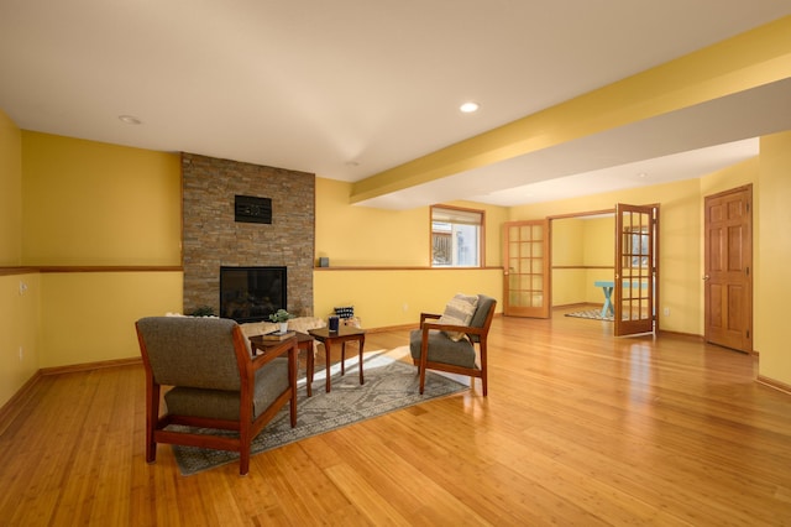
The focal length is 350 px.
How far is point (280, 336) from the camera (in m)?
3.23
